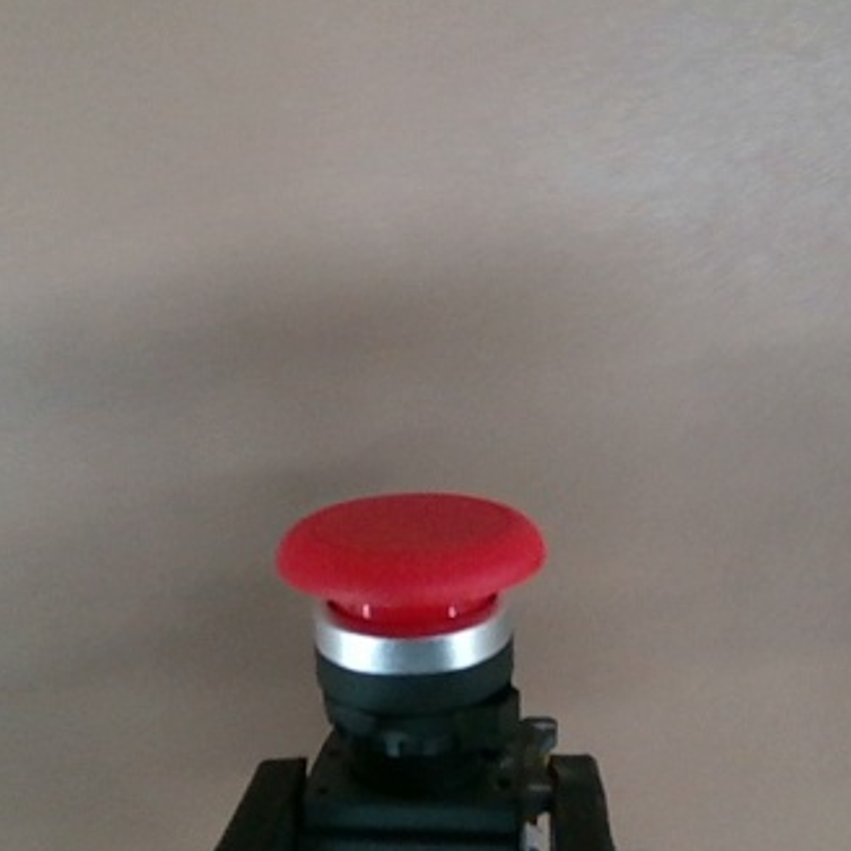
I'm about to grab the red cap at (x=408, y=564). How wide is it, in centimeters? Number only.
3.9
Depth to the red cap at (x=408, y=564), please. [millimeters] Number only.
143
